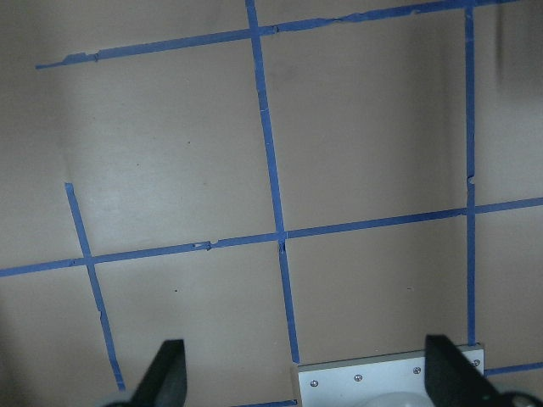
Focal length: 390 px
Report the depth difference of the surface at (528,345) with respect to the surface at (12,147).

roughly 77 mm

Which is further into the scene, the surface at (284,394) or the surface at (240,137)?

the surface at (284,394)

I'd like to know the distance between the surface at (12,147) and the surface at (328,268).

roughly 409 mm

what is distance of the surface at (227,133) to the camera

roughly 462 mm

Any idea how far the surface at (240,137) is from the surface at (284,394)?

roughly 362 mm

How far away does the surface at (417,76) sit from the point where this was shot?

roughly 449 mm

